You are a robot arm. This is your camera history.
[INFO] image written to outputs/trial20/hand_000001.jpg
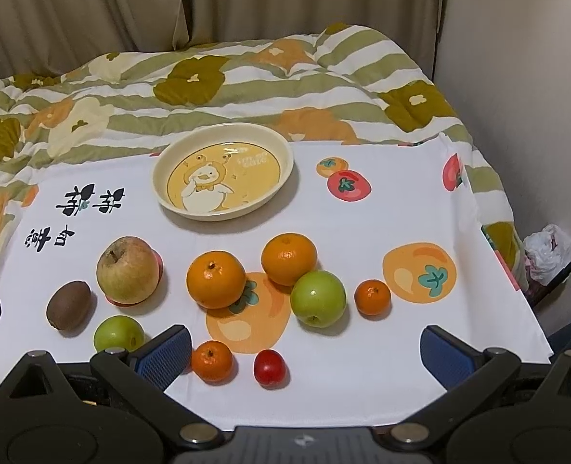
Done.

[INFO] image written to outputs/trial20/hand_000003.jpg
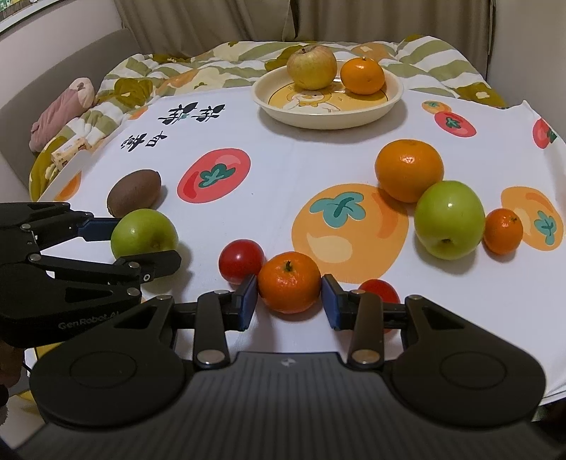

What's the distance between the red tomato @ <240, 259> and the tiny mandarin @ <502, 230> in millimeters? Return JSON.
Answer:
{"answer_mm": 193}
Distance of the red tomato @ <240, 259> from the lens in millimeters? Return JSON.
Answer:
{"answer_mm": 167}
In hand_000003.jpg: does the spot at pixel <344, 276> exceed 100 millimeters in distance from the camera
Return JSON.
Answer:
{"answer": true}
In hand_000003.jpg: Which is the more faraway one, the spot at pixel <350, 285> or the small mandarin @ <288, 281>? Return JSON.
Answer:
{"answer": "spot at pixel <350, 285>"}
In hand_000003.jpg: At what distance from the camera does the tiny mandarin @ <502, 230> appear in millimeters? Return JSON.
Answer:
{"answer_mm": 148}
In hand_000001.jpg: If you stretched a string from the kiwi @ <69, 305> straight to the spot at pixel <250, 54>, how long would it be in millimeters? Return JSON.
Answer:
{"answer_mm": 1158}
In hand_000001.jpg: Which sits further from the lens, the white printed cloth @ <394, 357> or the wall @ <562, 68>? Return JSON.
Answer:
{"answer": "wall"}
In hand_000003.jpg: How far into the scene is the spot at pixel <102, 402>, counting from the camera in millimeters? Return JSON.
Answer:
{"answer_mm": 33}
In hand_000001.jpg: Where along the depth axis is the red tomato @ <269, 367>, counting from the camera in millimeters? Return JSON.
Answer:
{"answer_mm": 304}
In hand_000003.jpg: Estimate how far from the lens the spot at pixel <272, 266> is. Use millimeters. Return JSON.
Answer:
{"answer_mm": 138}
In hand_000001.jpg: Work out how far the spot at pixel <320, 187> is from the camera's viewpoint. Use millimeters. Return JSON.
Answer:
{"answer_mm": 485}
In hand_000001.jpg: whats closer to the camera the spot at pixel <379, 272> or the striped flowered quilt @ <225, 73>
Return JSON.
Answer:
{"answer": "spot at pixel <379, 272>"}
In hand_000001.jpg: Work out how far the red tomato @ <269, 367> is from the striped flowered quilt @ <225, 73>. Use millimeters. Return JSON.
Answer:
{"answer_mm": 947}
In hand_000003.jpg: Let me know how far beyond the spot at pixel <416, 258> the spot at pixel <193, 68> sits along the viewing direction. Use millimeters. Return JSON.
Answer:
{"answer_mm": 991}
